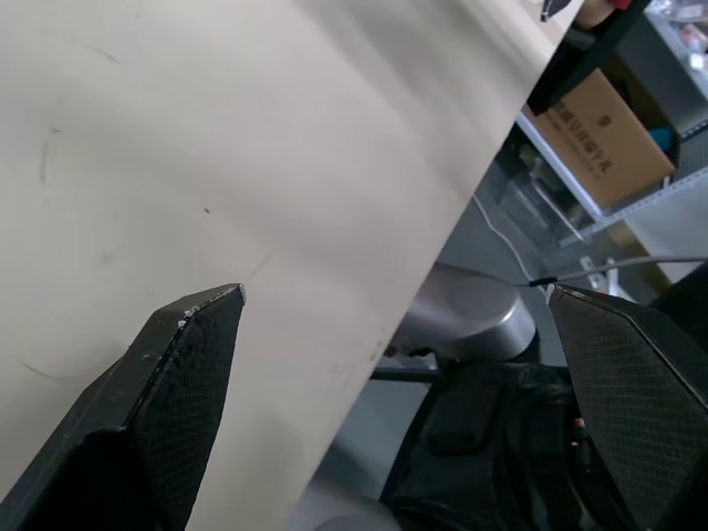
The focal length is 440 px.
**Question:** Depth ordering question: the point at 429,142 in front of the point at 382,318 relative to the camera?
**Answer:** No.

**Question:** Depth ordering question: the point at 592,321 in front of the point at 191,170 relative to the camera?
**Answer:** Yes.

**Question:** Depth ordering question: the point at 505,290 in front of the point at 406,206 relative to the camera?
**Answer:** No.

**Question:** depth from camera for the point at 506,419
Give it in inches. No need to be exact. Just the number.
**Answer:** 12

**Question:** Now find how far the point at 429,142 is from the point at 592,321. Give it in inches. No need to be exact. Just the number.
**Answer:** 6

**Question:** What's the 3D distance the point at 406,206 to the point at 191,170? Give it in inches. No need to be exact. Just the number.
**Answer:** 3

